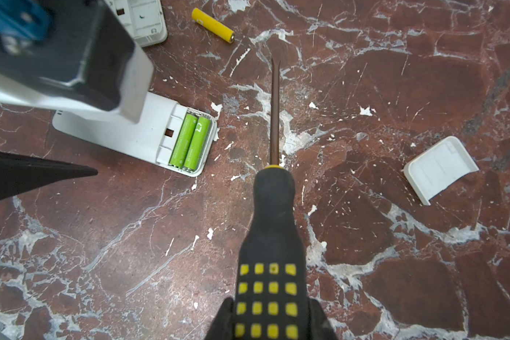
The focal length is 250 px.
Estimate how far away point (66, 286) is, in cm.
20.6
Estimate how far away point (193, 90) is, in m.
0.230
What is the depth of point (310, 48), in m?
0.238
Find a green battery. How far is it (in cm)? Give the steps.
Location: (180, 151)
Edges: (175, 166), (192, 115)
Size in pixels = √((192 − 175)² + (166 − 115)²) = 54 px
Physical size ≈ 4.3 cm
Depth = focal length × physical size / size in pixels = 250 × 4.3 / 54 = 19.9 cm
